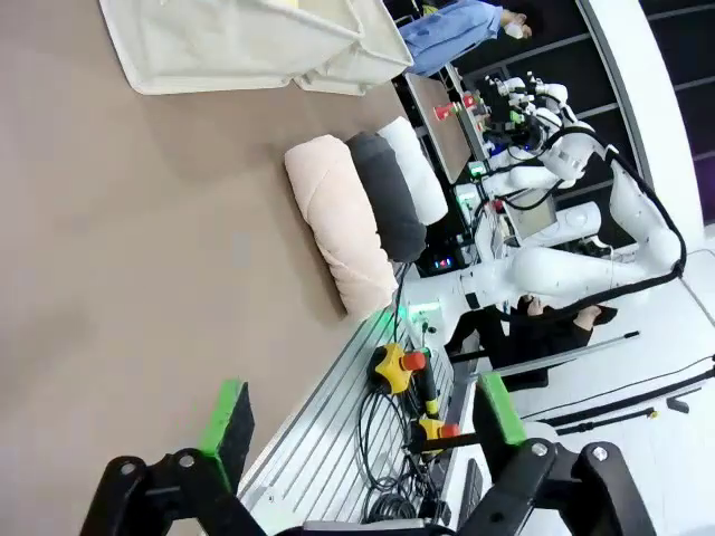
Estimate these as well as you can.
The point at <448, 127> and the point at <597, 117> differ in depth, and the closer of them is the point at <448, 127>.
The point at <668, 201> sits 3.30m from the camera.
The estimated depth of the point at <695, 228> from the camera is 3.21m.
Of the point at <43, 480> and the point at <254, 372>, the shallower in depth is the point at <43, 480>.
